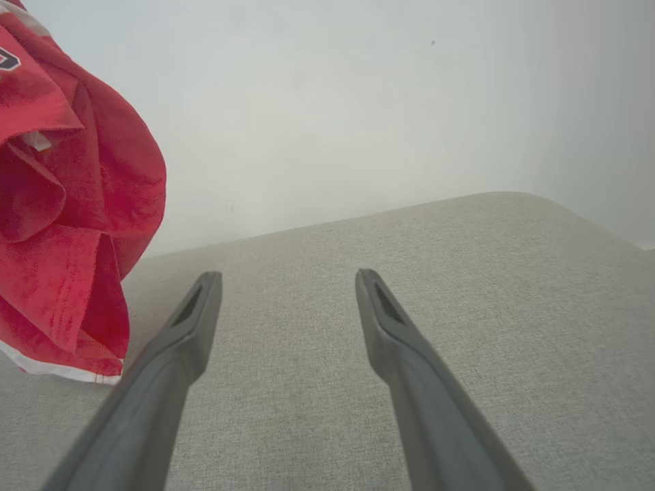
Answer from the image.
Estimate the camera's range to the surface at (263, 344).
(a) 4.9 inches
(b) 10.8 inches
(b) 10.8 inches
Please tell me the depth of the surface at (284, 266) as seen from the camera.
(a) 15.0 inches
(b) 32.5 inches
(a) 15.0 inches
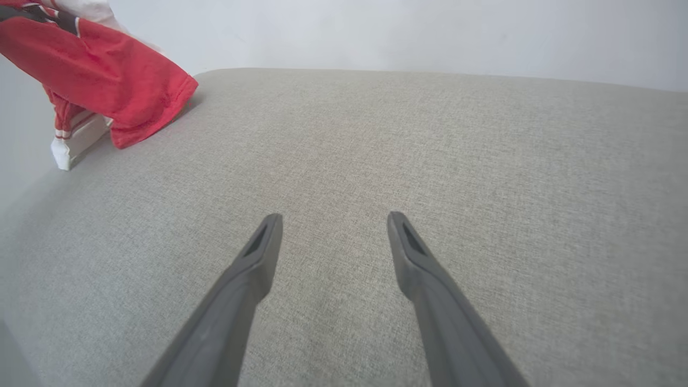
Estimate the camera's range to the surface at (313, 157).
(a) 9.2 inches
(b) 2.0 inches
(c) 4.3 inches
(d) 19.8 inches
(a) 9.2 inches
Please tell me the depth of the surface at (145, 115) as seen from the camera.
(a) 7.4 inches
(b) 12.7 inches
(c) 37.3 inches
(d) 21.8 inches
(b) 12.7 inches
